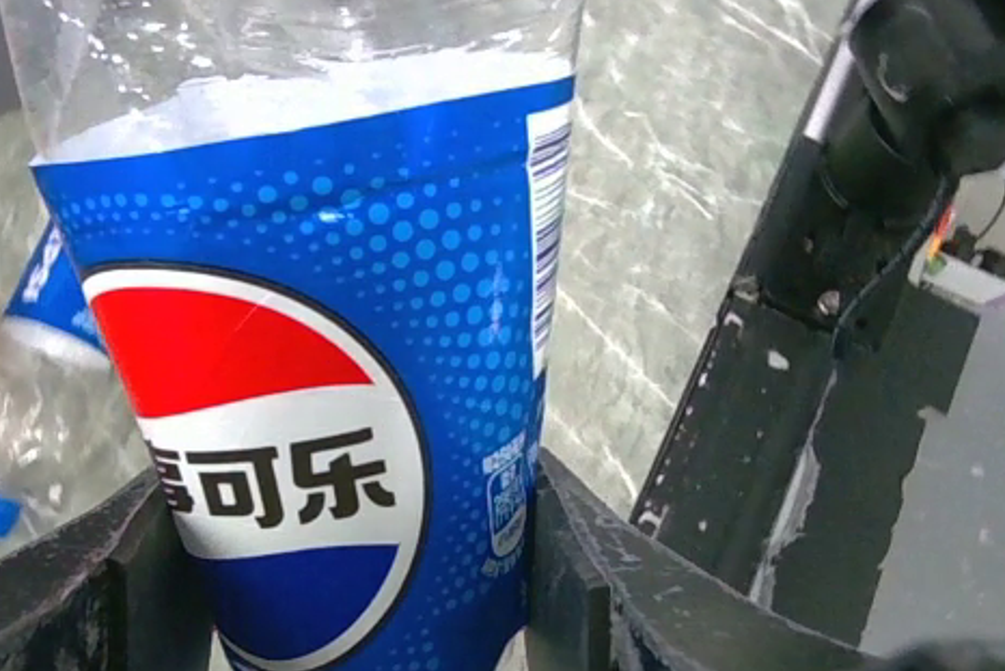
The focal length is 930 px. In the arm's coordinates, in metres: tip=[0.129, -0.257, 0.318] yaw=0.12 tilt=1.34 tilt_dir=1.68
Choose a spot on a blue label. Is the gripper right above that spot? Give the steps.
Blue label: pixel (318, 266)
Spot straight below the gripper: (375, 458)
Error right in the image ≈ -0.005 m
Error up in the image ≈ -0.001 m
Image right, in the arm's axes = (cos(yaw), sin(yaw)) = (cos(0.12), sin(0.12)) = (0.993, 0.120)
Image up, in the arm's axes = (-sin(yaw), cos(yaw)) = (-0.120, 0.993)
Move = error right × image right + error up × image up = -0.005 × (0.993, 0.120) + (-0.001) × (-0.120, 0.993) = (-0.005, -0.002) m
Target = tip + move = (0.129, -0.257) + (-0.005, -0.002) = (0.124, -0.259) m
Distance to move = √((-0.005)² + (-0.002)²) = 0.005 m
Lined up (within 0.02 m)? 0.005 < 0.02, so yes
